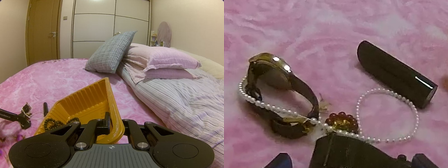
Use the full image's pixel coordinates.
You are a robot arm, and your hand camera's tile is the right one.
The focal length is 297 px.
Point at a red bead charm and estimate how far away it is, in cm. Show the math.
Position in the image: (341, 120)
Opposite edges: (326, 118), (358, 125)
Span in pixels = √((358 - 326)² + (125 - 118)²) = 33 px
Physical span ≈ 2.2 cm
Depth = focal length × physical span / span in pixels = 297 × 2.2 / 33 = 19.8 cm
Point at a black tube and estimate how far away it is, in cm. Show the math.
Position in the image: (396, 74)
Opposite edges: (357, 50), (431, 99)
Span in pixels = √((431 - 357)² + (99 - 50)²) = 89 px
Physical span ≈ 7.6 cm
Depth = focal length × physical span / span in pixels = 297 × 7.6 / 89 = 25.4 cm
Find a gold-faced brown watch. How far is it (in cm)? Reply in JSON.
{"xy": [278, 90], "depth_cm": 21.3}
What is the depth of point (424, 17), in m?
0.354
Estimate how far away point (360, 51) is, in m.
0.252
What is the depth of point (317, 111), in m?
0.188
